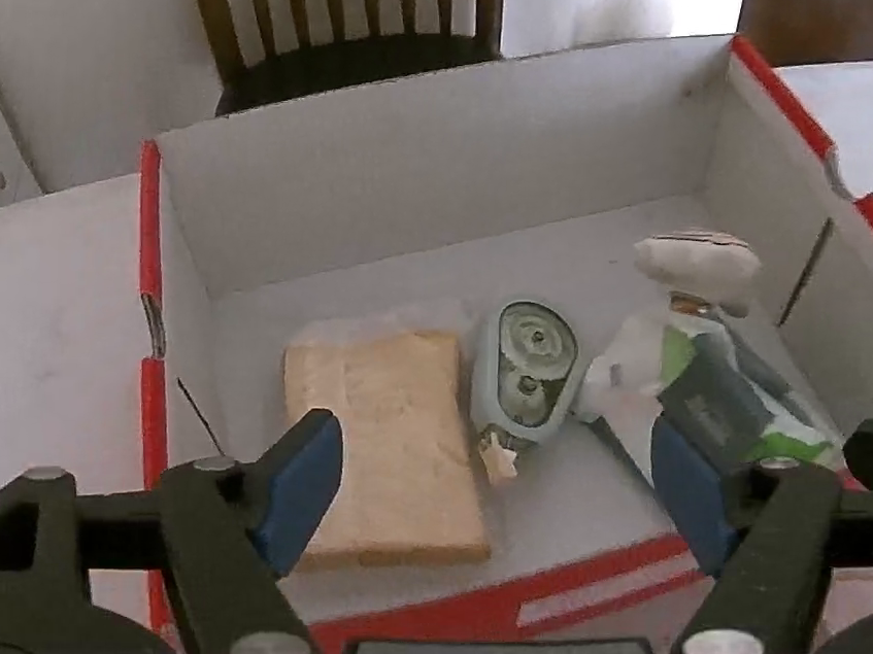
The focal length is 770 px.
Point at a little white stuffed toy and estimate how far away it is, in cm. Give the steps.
Position in the image: (698, 266)
Edges: (641, 240), (760, 286)
Apparent size = √((760 − 641)² + (286 − 240)²) = 128 px
Real size ≈ 5.2 cm
Depth = focal length × real size / apparent size = 770 × 5.2 / 128 = 31.3 cm
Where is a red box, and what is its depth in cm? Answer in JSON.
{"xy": [868, 214], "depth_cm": 27.7}
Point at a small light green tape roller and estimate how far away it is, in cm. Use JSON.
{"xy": [533, 374], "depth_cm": 31.7}
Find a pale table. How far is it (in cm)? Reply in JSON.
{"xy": [2, 297], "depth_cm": 36.8}
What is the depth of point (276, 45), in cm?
106.6
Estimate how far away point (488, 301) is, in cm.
37.1
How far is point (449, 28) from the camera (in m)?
1.098
